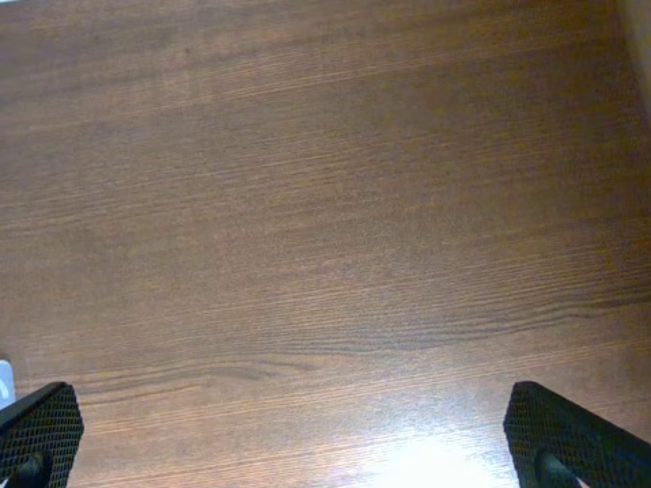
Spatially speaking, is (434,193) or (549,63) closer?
(434,193)

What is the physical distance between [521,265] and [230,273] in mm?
282

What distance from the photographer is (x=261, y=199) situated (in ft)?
1.416

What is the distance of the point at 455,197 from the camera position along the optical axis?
44.9 cm

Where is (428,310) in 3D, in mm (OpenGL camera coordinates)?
(98, -64, -431)

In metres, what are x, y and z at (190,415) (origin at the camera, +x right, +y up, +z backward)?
(-0.125, -0.159, -0.399)

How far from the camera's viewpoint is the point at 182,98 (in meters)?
0.439

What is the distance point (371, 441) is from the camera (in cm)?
41.0

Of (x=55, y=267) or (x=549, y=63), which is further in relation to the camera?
(x=549, y=63)

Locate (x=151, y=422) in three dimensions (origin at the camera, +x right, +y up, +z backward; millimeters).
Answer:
(-161, -165, -395)

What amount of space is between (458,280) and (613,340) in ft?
0.515

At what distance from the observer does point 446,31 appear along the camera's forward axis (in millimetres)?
473

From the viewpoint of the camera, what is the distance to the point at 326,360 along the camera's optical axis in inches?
16.39

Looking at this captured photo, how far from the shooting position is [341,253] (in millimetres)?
431

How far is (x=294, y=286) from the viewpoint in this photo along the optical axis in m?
0.423

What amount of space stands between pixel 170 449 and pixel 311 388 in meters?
0.142

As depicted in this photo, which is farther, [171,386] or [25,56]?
[25,56]

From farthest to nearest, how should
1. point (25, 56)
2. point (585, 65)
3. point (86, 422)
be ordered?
point (585, 65)
point (25, 56)
point (86, 422)

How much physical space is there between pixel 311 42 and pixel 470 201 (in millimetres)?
231

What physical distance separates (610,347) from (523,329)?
84mm

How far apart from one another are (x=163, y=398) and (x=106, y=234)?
167 millimetres

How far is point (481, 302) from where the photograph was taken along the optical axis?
437mm

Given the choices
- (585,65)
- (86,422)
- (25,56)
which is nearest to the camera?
(86,422)
